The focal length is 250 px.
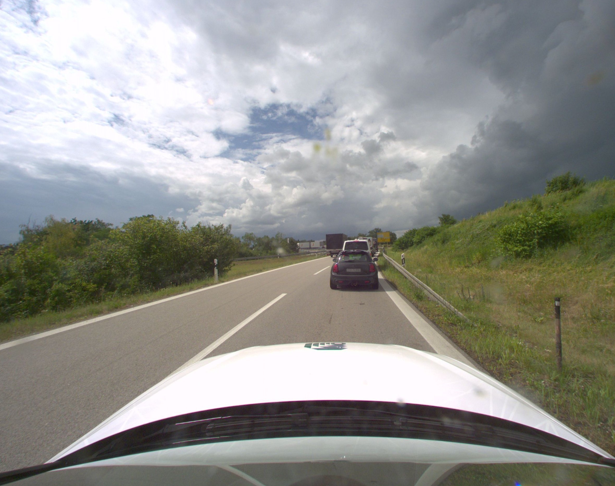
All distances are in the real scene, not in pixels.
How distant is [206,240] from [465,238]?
22.0 m

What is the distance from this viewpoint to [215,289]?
33.6 ft

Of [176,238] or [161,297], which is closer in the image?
[161,297]

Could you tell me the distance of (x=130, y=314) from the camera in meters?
6.47

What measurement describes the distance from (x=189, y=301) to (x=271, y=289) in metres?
2.83

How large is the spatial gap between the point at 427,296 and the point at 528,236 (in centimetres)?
967

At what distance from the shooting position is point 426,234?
48660 mm

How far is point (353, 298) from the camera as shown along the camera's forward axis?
7641 mm

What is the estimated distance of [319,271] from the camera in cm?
1604

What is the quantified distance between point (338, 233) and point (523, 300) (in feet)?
92.0

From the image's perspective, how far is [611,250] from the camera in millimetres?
9041

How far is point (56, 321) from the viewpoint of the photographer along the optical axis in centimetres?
590

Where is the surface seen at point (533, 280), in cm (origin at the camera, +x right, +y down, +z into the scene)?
(649, 107, 688)

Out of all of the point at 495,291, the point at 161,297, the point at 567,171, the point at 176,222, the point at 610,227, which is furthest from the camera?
the point at 567,171

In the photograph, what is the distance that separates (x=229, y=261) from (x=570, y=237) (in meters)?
22.8

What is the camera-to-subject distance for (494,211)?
2882 centimetres

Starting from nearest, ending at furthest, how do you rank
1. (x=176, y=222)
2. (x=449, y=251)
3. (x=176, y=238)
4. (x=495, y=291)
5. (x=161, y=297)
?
(x=495, y=291) < (x=161, y=297) < (x=176, y=238) < (x=176, y=222) < (x=449, y=251)

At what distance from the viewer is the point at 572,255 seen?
10169mm

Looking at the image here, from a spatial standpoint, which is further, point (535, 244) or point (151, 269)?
point (151, 269)

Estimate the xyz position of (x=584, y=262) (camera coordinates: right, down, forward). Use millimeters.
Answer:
(10807, 767, 9238)

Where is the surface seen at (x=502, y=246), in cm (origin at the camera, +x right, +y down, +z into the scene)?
(1119, 21, 1391)

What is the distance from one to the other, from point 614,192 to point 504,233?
1034 cm

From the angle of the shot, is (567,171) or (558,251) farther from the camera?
(567,171)
